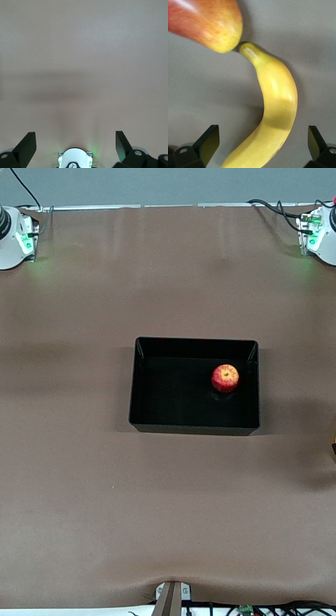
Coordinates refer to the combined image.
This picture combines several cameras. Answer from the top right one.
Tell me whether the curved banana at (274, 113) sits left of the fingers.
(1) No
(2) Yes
(1)
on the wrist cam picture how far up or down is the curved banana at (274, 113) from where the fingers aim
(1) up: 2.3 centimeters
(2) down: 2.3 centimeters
(1)
